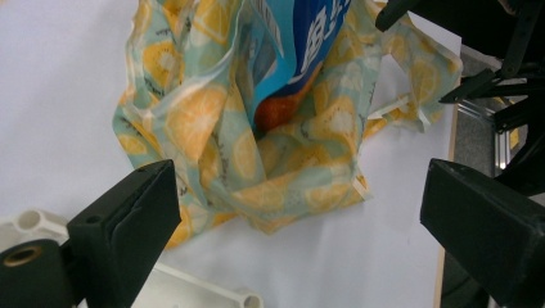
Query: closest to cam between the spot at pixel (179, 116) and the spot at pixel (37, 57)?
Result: spot at pixel (179, 116)
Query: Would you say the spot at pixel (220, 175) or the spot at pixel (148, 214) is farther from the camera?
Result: spot at pixel (220, 175)
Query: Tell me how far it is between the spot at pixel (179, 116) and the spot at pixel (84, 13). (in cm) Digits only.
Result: 22.6
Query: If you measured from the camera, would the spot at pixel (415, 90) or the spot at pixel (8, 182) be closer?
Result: spot at pixel (8, 182)
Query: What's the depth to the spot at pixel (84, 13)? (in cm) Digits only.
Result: 28.7
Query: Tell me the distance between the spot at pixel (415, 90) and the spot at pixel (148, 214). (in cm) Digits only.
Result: 29.5
